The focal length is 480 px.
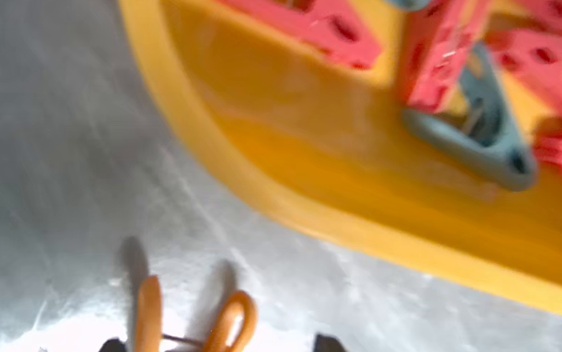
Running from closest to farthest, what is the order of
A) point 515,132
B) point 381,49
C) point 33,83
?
point 33,83 < point 381,49 < point 515,132

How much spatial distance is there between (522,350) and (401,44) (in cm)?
12.7

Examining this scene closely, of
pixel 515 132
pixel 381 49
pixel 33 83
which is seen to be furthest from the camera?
pixel 515 132

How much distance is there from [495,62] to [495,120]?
0.02 metres

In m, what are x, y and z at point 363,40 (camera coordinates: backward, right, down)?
(-0.147, 0.025, -0.039)

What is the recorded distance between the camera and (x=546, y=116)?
193 millimetres

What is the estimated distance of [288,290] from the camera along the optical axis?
0.17 m

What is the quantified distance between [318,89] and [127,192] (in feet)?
0.21

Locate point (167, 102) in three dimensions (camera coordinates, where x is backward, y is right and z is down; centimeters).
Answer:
(-7.4, -1.8, -1.1)

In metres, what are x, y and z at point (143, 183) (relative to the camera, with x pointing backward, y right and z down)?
(-0.140, -0.041, 0.001)

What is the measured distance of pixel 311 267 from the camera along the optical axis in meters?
0.17

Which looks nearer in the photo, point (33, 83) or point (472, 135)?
point (33, 83)

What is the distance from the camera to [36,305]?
0.13 meters

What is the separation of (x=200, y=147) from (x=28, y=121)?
0.07 m

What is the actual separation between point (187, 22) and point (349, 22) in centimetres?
4.9

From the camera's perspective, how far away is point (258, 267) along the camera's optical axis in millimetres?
160

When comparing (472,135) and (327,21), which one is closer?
(327,21)

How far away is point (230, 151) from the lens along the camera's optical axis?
7.8 centimetres

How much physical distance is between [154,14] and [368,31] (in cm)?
9.2

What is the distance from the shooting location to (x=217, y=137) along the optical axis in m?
0.08

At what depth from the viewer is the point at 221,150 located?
0.254ft

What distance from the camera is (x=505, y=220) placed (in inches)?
7.43
